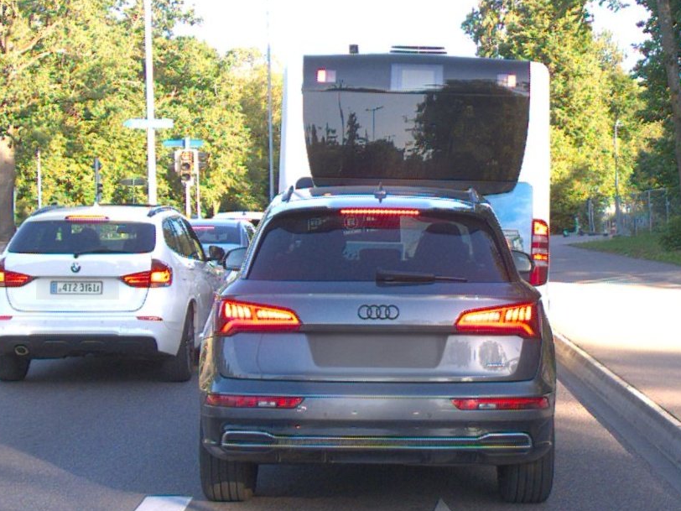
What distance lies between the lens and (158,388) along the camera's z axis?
1200 centimetres

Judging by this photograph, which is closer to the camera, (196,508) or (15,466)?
(196,508)

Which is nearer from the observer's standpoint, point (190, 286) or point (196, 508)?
point (196, 508)

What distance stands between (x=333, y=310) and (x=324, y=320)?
0.06 metres

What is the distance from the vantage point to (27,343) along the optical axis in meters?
11.7

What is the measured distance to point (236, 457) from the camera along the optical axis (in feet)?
22.3

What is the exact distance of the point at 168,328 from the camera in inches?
465

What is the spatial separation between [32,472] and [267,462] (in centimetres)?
194

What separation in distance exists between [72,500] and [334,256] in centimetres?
196

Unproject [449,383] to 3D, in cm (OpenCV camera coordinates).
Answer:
(53, 58, 654)

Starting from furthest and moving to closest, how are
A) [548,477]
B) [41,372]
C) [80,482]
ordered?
[41,372], [80,482], [548,477]

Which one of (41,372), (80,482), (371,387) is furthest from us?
(41,372)

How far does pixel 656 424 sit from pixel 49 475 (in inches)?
164

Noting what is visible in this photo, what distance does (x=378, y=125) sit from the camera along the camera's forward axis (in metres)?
12.3

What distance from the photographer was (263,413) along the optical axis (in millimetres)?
6580

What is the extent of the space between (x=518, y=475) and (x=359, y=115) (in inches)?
229

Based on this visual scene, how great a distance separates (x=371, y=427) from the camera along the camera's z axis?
650cm

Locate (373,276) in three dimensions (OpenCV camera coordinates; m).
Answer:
(0.16, 0.10, 6.66)

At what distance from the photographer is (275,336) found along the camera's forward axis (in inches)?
262

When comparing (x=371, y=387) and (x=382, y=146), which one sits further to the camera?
(x=382, y=146)

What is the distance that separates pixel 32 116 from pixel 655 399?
204 ft

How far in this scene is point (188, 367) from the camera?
40.2 feet

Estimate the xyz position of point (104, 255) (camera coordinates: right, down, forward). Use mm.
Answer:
(-2018, -1, 11738)
